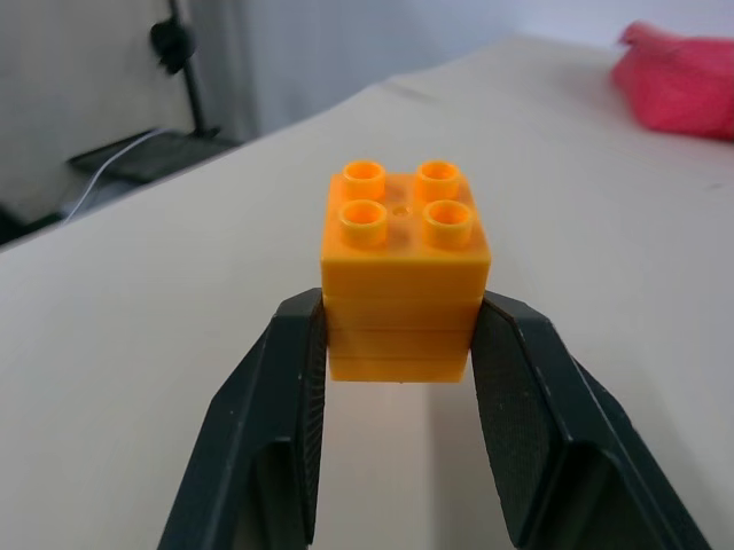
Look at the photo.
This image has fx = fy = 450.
> Point to a yellow cube, then give the depth in meters.
(400, 268), 0.084 meters
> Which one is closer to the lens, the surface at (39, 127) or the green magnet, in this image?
no green magnet in view
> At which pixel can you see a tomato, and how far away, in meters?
not in frame
> For this image, determine the depth of the surface at (440, 285). Report lengths in meters.
0.086
